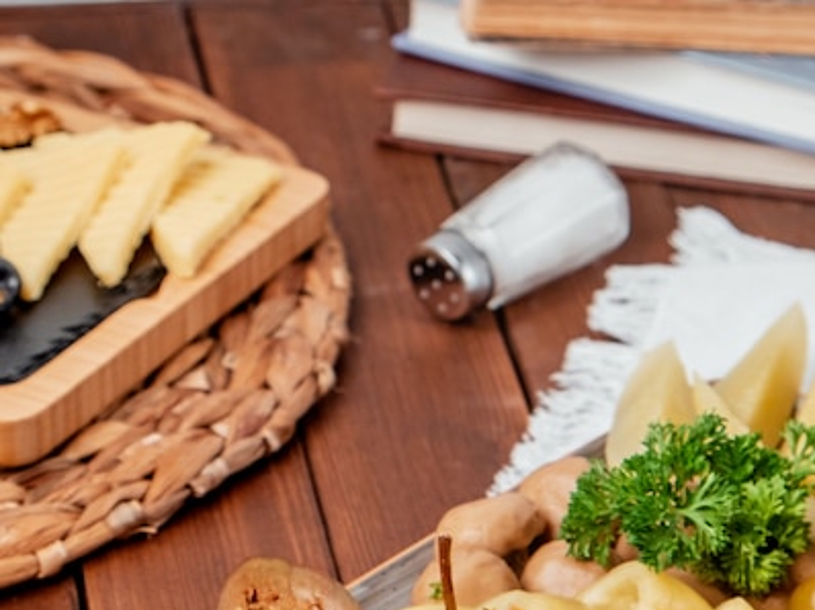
[request] Could you estimate how far the sliced cheese at (138,195) is from the camera? Don't use digits.
[reply] ninety-one centimetres
[request] Of the fresh parsley sprig at (717,500) and the glass salt shaker at (523,234), which one is farther from the camera?
[reply] the glass salt shaker
[request] Is the point at (150,565) more in the foreground than the point at (299,115)? Write 1 for yes and 0 for no.
[reply] 1
[request] Can you measure the fresh parsley sprig at (717,500) to the sliced cheese at (138,195)? Don't use digits.
[reply] twenty-three centimetres
[request] What depth would a depth sensor at the camera report for the point at (770,21)? Don't use digits.
[reply] one hundred centimetres
[request] distance from camera to the point at (414,142)? Don't use digits.
[reply] one hundred five centimetres
